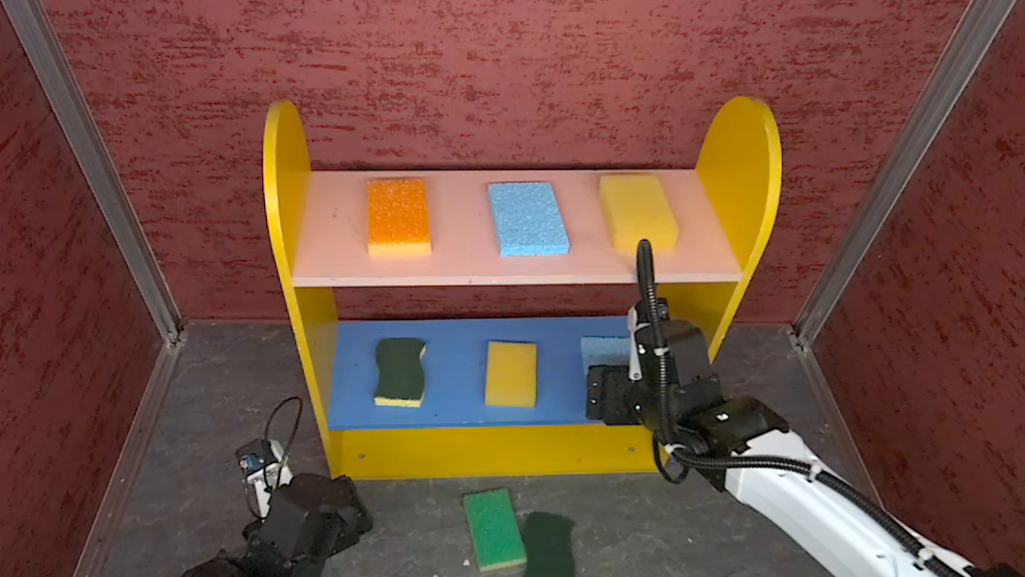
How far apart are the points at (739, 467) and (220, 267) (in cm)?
94.8
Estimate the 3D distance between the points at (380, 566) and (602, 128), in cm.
70.1
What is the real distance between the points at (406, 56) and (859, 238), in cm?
78.2
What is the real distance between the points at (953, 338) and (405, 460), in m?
0.792
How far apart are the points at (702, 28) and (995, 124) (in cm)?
38.7
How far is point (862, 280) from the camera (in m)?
1.113
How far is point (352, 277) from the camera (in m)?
0.713
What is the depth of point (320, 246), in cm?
74.7
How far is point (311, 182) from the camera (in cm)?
81.7
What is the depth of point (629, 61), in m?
0.883
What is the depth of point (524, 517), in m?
0.983
